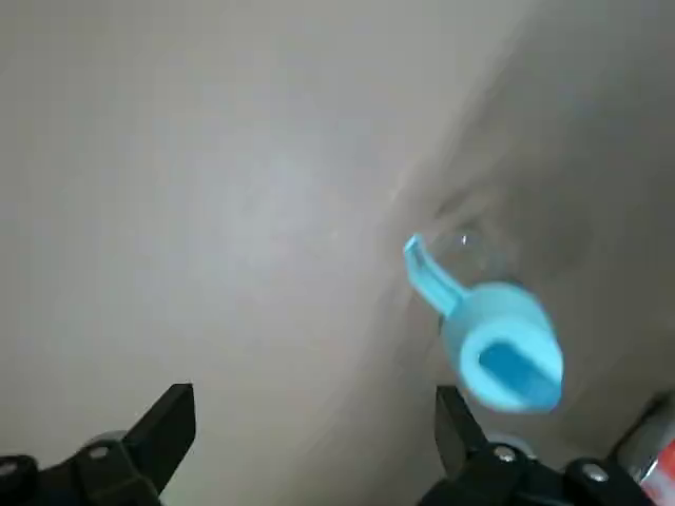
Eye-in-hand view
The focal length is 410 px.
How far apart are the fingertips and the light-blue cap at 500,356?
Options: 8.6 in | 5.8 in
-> 5.8 in
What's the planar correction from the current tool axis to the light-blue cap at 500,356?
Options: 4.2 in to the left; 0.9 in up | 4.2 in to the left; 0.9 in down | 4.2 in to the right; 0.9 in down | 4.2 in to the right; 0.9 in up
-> 4.2 in to the right; 0.9 in down
